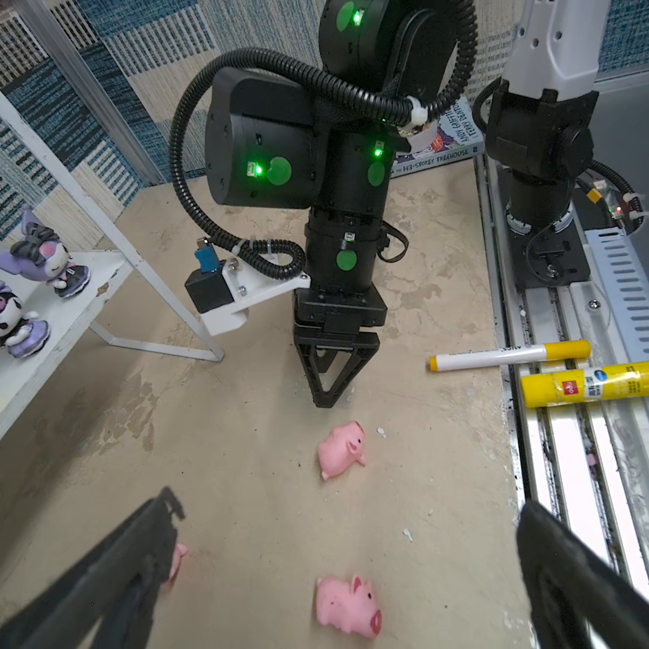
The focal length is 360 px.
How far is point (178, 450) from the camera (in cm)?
38.7
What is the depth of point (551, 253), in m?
0.391
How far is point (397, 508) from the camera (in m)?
0.297
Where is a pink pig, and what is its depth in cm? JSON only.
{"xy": [346, 602], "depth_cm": 24.4}
